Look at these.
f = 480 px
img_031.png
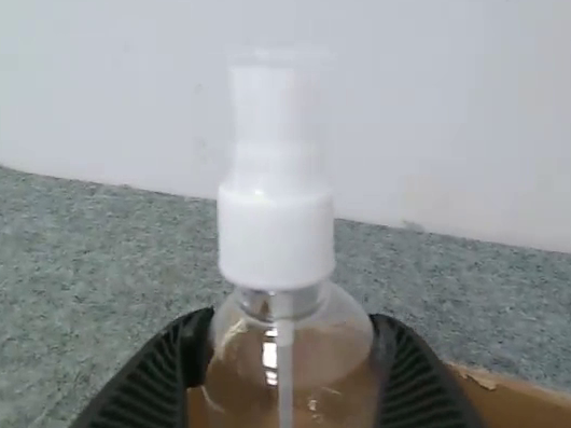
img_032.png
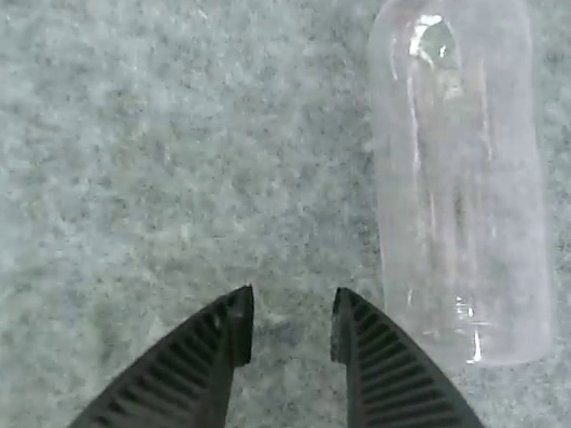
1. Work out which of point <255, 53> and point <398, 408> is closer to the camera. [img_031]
Point <398, 408>
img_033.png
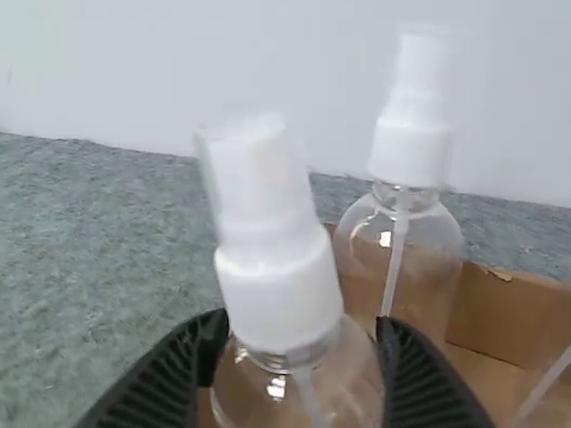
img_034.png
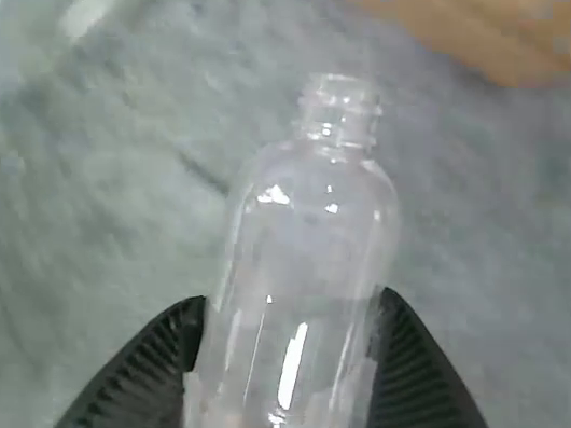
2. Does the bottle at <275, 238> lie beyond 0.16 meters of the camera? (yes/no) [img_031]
No
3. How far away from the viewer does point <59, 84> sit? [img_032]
0.130 meters
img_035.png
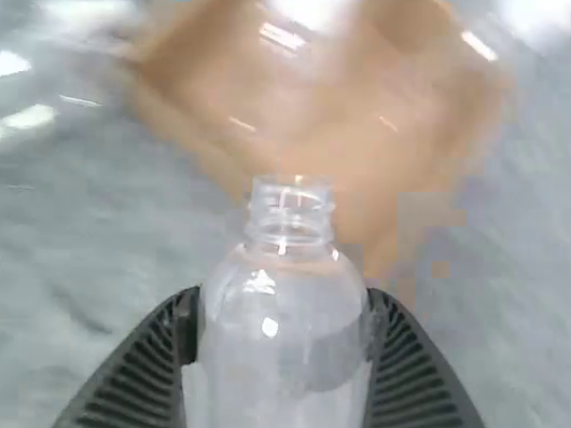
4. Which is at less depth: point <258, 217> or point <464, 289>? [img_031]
Point <258, 217>
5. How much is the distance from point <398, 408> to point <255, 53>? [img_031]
0.334 meters
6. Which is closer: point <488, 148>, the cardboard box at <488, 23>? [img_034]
The cardboard box at <488, 23>
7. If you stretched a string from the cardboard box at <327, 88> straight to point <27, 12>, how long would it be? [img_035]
0.172 meters
